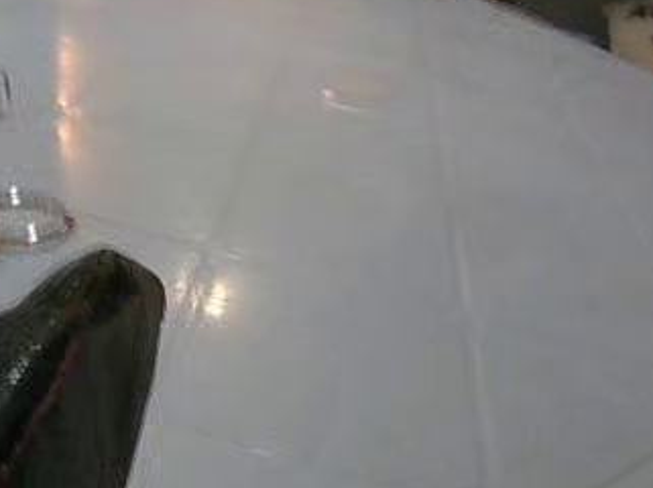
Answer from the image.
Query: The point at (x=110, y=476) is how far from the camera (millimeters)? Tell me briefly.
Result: From the viewpoint of this photo, the point at (x=110, y=476) is 86 millimeters away.
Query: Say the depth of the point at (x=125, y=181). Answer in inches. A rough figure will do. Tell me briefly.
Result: The camera sees the point at (x=125, y=181) at a depth of 17 inches.
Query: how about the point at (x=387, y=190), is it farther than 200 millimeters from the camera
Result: yep
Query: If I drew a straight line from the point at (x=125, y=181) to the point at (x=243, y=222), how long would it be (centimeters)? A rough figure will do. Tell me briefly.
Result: The distance from the point at (x=125, y=181) to the point at (x=243, y=222) is 7 centimeters.
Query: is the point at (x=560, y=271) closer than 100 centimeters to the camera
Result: yep
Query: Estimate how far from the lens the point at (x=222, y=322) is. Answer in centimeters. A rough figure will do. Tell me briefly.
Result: Looking through the camera, the point at (x=222, y=322) is about 33 centimeters away.
